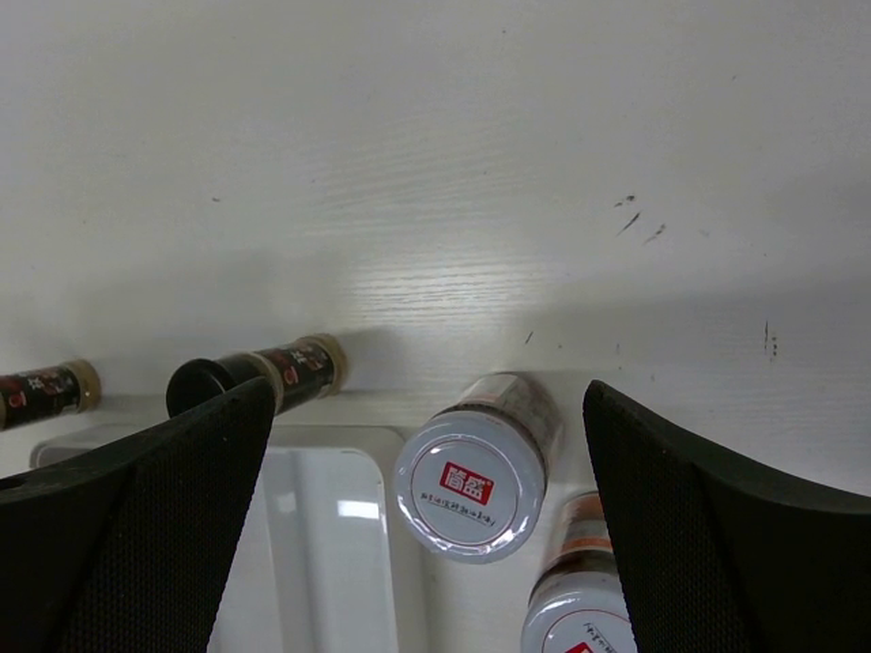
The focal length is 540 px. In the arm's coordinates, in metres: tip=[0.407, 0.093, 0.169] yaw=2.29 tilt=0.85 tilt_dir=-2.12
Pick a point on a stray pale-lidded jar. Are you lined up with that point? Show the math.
Stray pale-lidded jar: pixel (470, 479)
Going straight down, the gripper lands at: (528, 339)
Error right in the picture ~ -0.005 m
Error up in the picture ~ -0.047 m
Picture right, in the arm's axes = (cos(yaw), sin(yaw)) = (cos(2.29), sin(2.29)) = (-0.659, 0.752)
Picture up, in the arm's axes = (-sin(yaw), cos(yaw)) = (-0.752, -0.659)
Move = error right * picture right + error up * picture up = -0.005 * (-0.659, 0.752) + (-0.047) * (-0.752, -0.659) = (0.039, 0.027) m
Goal = tip + move = (0.407, 0.093) + (0.039, 0.027) = (0.446, 0.120) m
Length of the move = sqrt(0.039**2 + 0.027**2) = 0.047 m
Lined up (within 0.02 m)? 0.047 >= 0.02, so no
